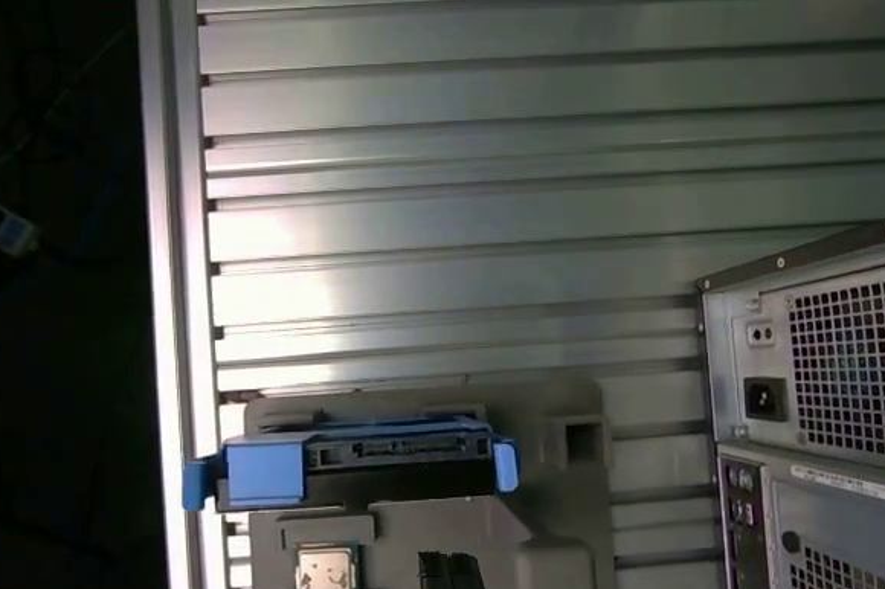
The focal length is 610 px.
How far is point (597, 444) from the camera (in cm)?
33.9
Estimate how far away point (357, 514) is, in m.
0.353
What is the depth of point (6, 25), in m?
1.202
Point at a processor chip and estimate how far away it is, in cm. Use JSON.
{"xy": [327, 568], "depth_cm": 34.6}
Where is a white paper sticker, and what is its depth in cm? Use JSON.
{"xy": [849, 484], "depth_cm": 25.8}
